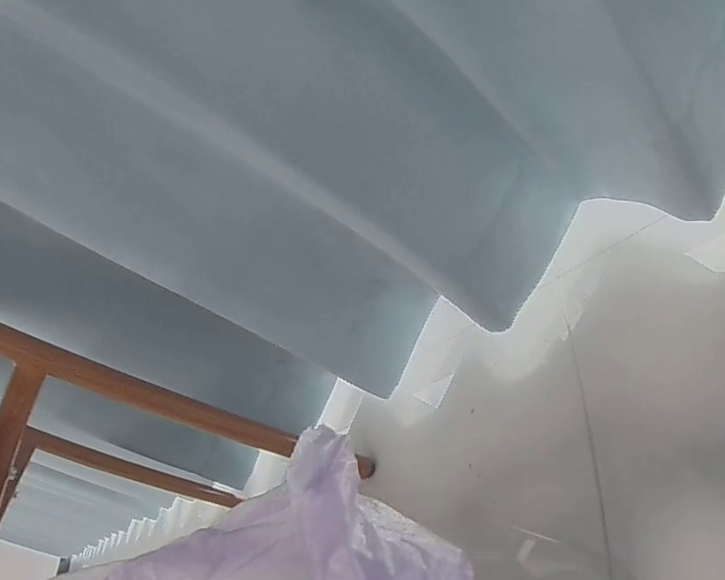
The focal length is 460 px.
Prompt: What's the depth to the spot at pixel x=58, y=422?
Response: approximately 24.9 inches

Prompt: What distance is the spot at pixel x=570, y=82 from the camera at?
Response: approximately 11.5 inches

Prompt: Please identify which of the spot at pixel x=724, y=102 and the spot at pixel x=695, y=271 is nearest the camera.
Response: the spot at pixel x=724, y=102

